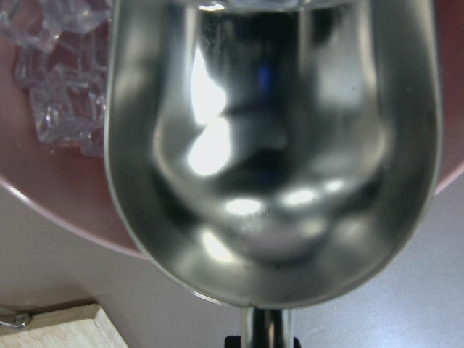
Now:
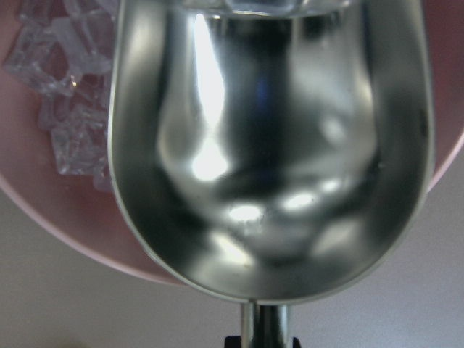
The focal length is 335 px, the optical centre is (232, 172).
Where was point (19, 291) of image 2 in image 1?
[16, 235]
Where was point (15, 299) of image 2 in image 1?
[12, 242]
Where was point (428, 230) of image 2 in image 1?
[431, 202]
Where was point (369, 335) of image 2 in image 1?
[356, 292]
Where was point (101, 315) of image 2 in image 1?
[97, 261]
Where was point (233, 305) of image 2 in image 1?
hidden
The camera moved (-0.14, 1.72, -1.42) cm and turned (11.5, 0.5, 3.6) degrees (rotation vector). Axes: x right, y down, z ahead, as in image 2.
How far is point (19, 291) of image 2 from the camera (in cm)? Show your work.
In image 1: (16, 235)
Lens distortion: small
Corrected for the turn = (16, 235) rotated by (-11.5, -0.5, -3.6) degrees = (4, 324)
Disparity in y = 324 − 291 = 33 px
Pixels from centre = 324 − 172 = 152 px
Depth = (focal length × move down − pixels from centre × move ahead) / disparity = (335 × 1.72 − 152 × (-1.42)) / 33 = (576.2 − (-215.84)) / 33 = 792.04 / 33 = 24.0 cm
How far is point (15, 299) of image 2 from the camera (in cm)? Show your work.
In image 1: (12, 242)
Lens distortion: small
Corrected for the turn = (12, 242) rotated by (-11.5, -0.5, -3.6) degrees = (-1, 332)
Disparity in y = 332 − 299 = 33 px
Pixels from centre = 332 − 172 = 160 px
Depth = (focal length × move down − pixels from centre × move ahead) / disparity = (335 × 1.72 − 160 × (-1.42)) / 33 = (576.2 − (-227.2)) / 33 = 803.4 / 33 = 24.3 cm
